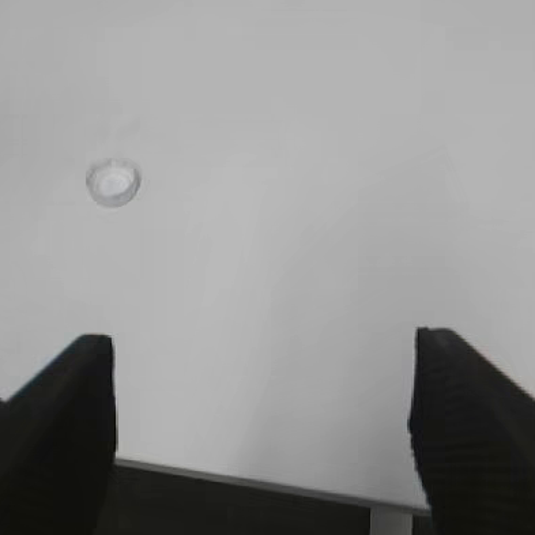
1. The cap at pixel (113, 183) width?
Probably around 31 mm.
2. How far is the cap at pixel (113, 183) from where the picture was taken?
It's roughly 399 mm from the lens.
